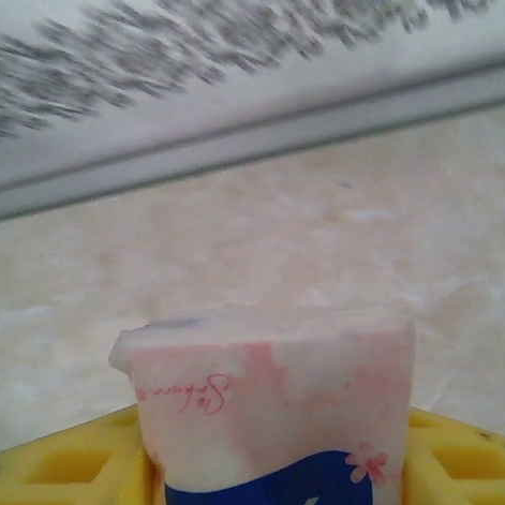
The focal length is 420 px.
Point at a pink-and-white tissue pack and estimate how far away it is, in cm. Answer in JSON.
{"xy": [275, 410], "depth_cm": 6.4}
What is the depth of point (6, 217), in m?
0.308
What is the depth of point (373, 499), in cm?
6.7
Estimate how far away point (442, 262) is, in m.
0.245
